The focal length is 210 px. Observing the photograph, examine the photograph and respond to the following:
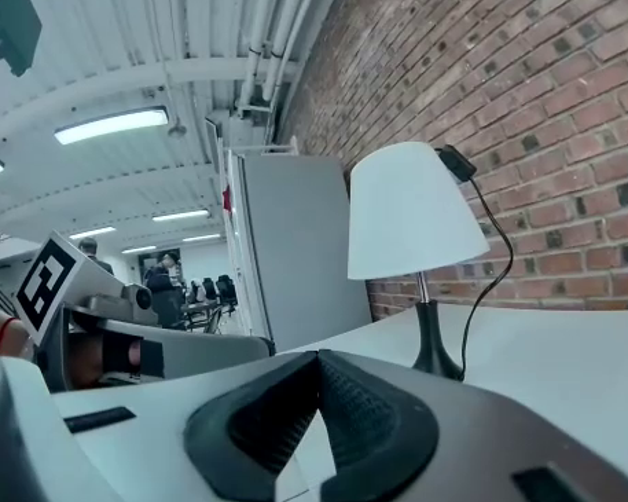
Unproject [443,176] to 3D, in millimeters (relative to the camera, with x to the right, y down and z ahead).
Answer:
(170, -98, 238)

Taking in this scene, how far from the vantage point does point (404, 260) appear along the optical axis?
225 millimetres

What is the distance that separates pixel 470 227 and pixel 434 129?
1.821 feet

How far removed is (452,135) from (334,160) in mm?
610

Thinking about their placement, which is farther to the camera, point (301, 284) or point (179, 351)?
point (301, 284)

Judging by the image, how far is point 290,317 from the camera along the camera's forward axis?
84.3 cm

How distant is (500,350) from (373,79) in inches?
42.61

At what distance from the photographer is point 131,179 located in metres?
2.74

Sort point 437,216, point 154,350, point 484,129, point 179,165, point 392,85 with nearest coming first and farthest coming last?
point 154,350
point 437,216
point 484,129
point 392,85
point 179,165

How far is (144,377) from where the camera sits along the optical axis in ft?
0.28

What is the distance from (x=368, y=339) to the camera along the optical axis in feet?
1.75

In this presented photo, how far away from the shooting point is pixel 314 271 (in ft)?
2.97

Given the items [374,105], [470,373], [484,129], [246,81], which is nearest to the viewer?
[470,373]

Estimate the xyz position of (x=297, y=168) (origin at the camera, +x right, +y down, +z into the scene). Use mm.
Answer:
(-79, -390, 940)

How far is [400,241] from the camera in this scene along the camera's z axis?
0.23 m

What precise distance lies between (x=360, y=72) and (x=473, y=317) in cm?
114.3

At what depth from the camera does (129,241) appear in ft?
11.78

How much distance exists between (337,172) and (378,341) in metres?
0.82

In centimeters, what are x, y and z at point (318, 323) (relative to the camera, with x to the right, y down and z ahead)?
(1.7, 31.9, 88.1)

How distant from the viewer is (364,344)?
19.86 inches

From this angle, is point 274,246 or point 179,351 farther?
point 274,246

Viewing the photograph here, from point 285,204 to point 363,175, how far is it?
2.143 feet

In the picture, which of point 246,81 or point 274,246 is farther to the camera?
point 246,81
